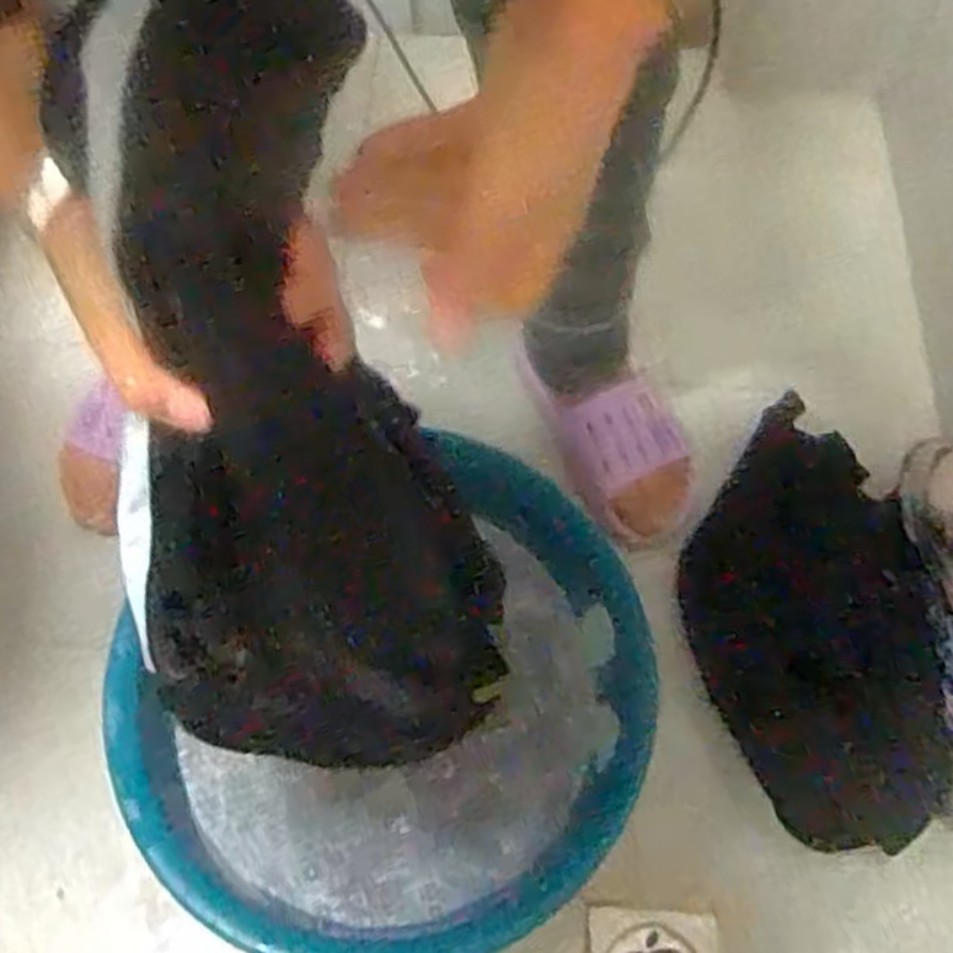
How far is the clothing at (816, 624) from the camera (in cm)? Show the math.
Edges: (764, 409), (929, 826)
Real span ≈ 36.3 cm
Span in pixels = √((929 − 764)² + (826 − 409)²) = 448 px
Focal length ≈ 970 px
Distance from the camera = focal length × real span / span in pixels = 970 × 36.3 / 448 = 78.6 cm
